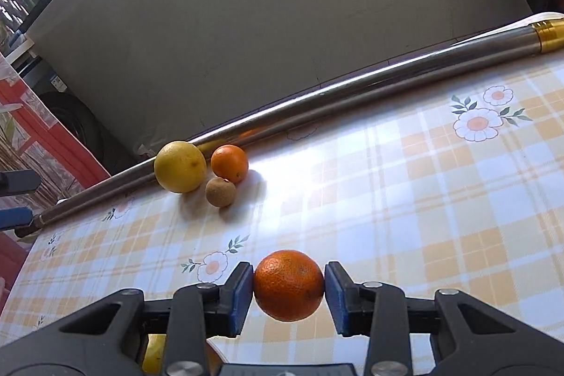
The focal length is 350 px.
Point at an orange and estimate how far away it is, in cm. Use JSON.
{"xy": [287, 281], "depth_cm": 12.4}
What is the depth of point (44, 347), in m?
0.05
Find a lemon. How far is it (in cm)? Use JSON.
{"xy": [178, 163], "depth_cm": 33.9}
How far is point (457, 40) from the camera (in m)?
1.17
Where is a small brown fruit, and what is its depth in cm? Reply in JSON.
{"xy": [219, 191], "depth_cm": 30.7}
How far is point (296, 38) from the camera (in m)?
1.27
